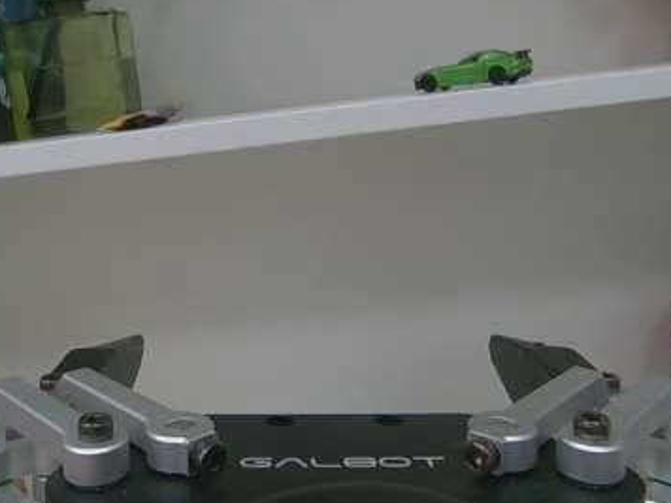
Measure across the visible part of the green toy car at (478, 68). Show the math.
Physical size ≈ 7.7 cm
Edges: (419, 74), (532, 63)
Size in the image = √((532 - 419)² + (74 - 63)²) = 114 px
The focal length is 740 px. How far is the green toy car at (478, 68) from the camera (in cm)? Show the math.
Depth = focal length × physical size / size in the image = 740 × 7.7 / 114 = 50.0 cm
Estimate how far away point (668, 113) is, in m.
0.69
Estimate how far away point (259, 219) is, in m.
0.70
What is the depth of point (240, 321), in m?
0.71
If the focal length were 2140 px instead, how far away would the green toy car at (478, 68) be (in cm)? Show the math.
Depth = focal length × physical size / size in the image = 2140 × 7.7 / 114 = 144.5 cm
